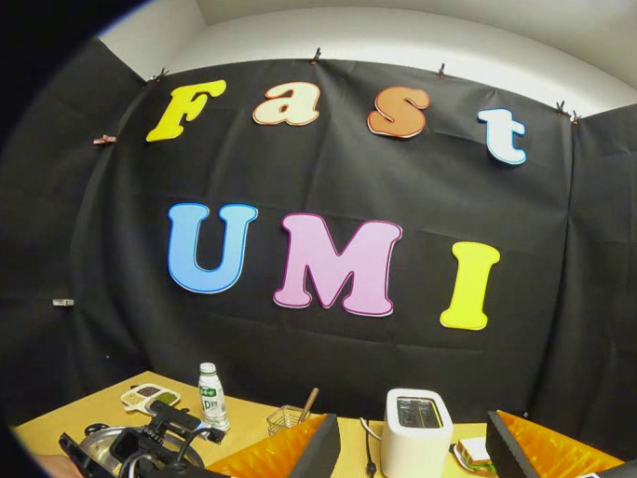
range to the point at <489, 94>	40.3 in
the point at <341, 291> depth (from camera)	36.6 in
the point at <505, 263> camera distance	34.5 in
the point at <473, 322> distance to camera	33.5 in
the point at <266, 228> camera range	39.4 in
